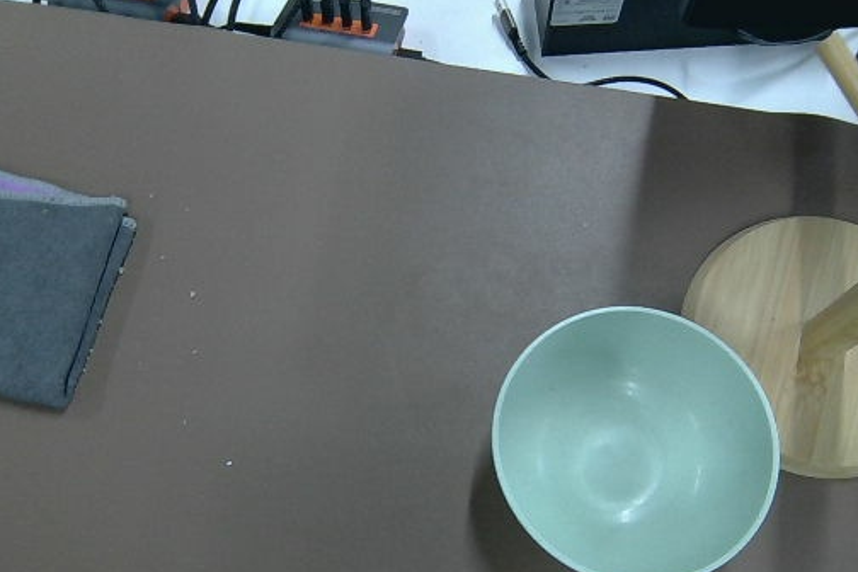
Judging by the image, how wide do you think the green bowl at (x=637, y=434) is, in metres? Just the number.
0.134
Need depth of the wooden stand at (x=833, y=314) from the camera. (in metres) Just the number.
0.392
